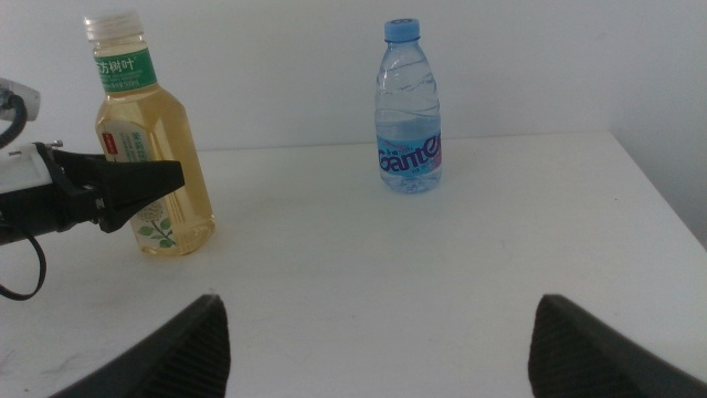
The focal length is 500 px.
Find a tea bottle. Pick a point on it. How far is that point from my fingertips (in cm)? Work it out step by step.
Where the fingertips would meet: pixel (381, 331), depth ≈ 11.9 cm
Tea bottle: pixel (149, 156), depth ≈ 39.9 cm
Ahead = object depth − fingertip depth = 39.9 − 11.9 = 28.0 cm
Right of the fingertips ≈ -16.9 cm
Down from the fingertips ≈ -6.5 cm
Straight-line distance = √(ahead² + right² + down²) = √(28.0² + (-16.9)² + (-6.5)²) = 33.3 cm
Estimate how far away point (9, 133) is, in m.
0.344
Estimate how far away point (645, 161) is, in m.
0.620
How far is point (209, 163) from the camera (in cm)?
61.7
